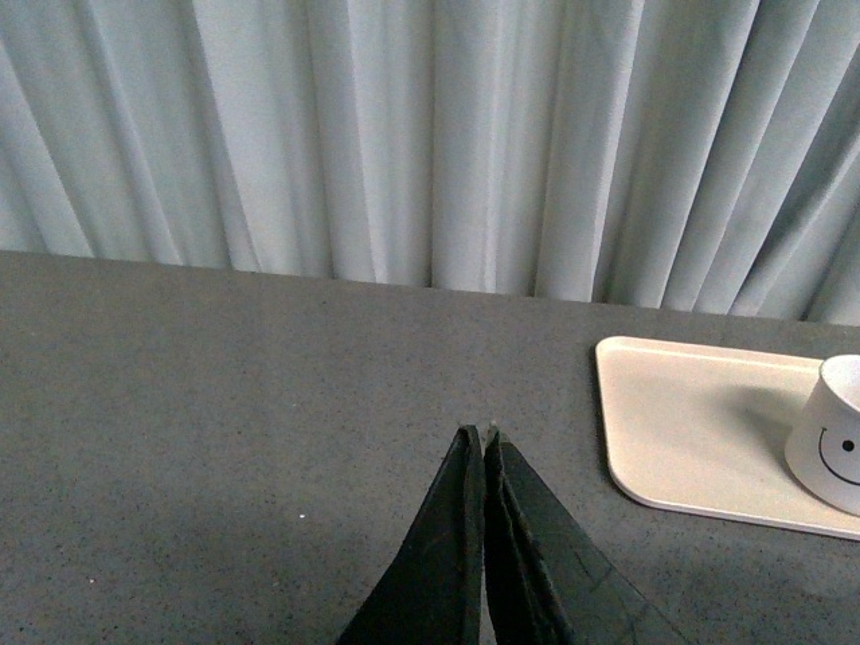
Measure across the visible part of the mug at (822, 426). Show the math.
Physical size: about 10.3 cm
Edges: (822, 363), (822, 500)
Size in pixels = 500 - 363 = 137 px
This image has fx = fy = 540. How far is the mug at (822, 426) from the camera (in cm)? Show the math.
Distance from the camera = focal length * physical size / size in pixels = 540 * 10.3 / 137 = 40.6 cm
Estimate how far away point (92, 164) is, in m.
0.699
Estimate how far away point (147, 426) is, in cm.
46.7
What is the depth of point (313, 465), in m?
0.429
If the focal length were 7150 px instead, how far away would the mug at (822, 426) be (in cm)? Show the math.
Distance from the camera = focal length * physical size / size in pixels = 7150 * 10.3 / 137 = 537.6 cm
